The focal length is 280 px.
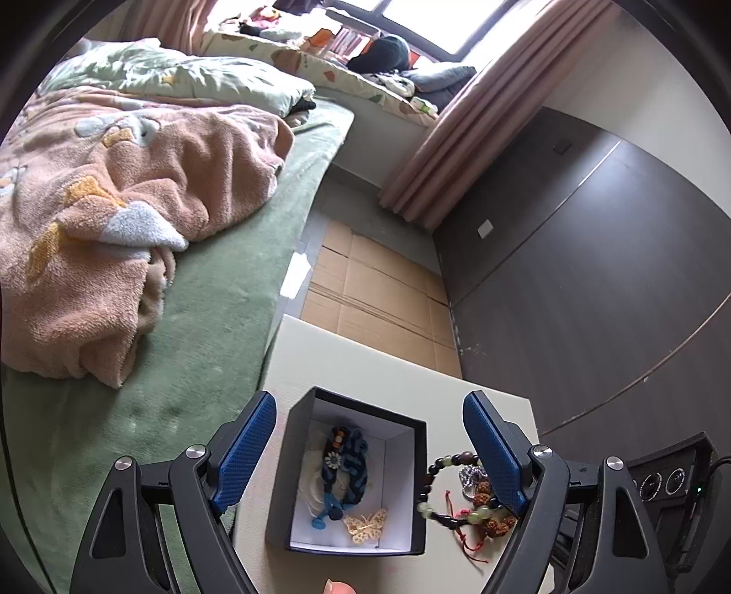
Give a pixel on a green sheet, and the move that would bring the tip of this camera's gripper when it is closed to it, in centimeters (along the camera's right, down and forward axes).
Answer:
[219,320], offset (-13.8, -3.2, 10.7)

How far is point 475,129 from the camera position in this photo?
112.8 centimetres

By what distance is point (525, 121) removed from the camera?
1.081 meters

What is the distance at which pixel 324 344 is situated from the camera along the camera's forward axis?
0.288 meters

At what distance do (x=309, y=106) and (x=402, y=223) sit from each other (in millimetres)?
1079

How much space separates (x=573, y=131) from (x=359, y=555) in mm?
1568

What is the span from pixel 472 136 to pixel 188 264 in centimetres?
146.3

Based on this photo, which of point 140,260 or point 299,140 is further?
point 299,140

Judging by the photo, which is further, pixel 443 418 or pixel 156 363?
pixel 443 418

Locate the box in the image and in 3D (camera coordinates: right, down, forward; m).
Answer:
(411, 485), at (0.035, 0.132, 0.193)

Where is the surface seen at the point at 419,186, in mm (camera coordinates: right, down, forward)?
(287, -731, 1424)

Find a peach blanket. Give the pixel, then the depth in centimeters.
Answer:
(137, 206), 16.3 centimeters

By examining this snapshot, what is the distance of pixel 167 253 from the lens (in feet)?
0.671

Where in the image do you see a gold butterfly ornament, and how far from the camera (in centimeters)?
(366, 526), 18.8 centimeters

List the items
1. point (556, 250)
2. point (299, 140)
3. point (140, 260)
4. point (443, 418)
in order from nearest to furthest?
point (140, 260)
point (443, 418)
point (299, 140)
point (556, 250)

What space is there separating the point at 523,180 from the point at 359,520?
1459 millimetres

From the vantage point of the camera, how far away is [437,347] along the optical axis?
1.119 metres

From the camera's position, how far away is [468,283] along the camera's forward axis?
127.0 cm

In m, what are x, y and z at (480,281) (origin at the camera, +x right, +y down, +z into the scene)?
(0.510, -0.166, 1.194)

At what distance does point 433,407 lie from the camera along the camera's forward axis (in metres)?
0.317

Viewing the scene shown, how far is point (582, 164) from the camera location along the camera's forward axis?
0.771 m
